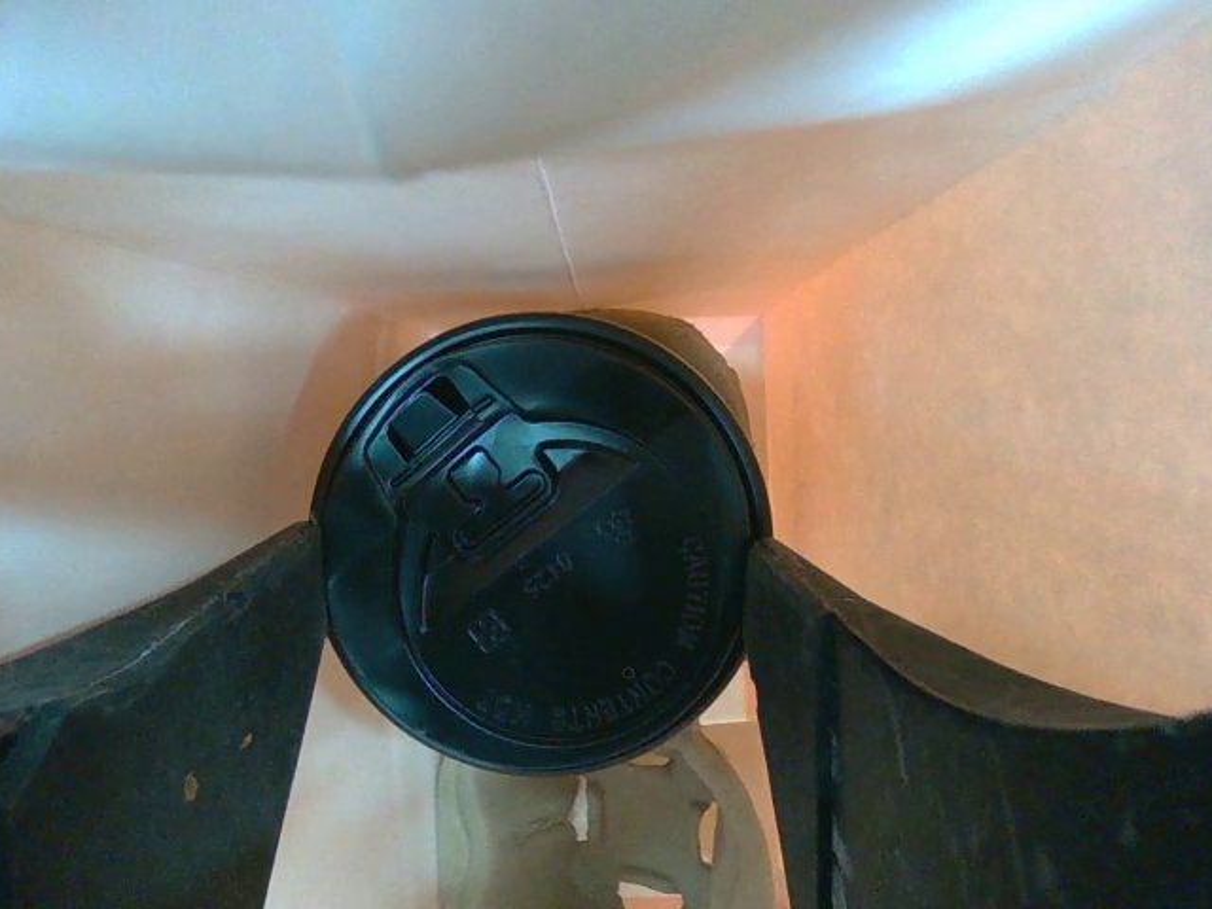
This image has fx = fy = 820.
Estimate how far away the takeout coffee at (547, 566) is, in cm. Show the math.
True size ≈ 8.3 cm
Endpoints: (515, 314), (573, 771)
Size in the image = √((573 − 515)² + (771 − 314)²) = 461 px
Depth = focal length × true size ÷ size in the image = 820 × 8.3 ÷ 461 = 14.8 cm
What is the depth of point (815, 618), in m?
0.102
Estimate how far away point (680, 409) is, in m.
0.142
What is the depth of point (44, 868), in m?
0.068
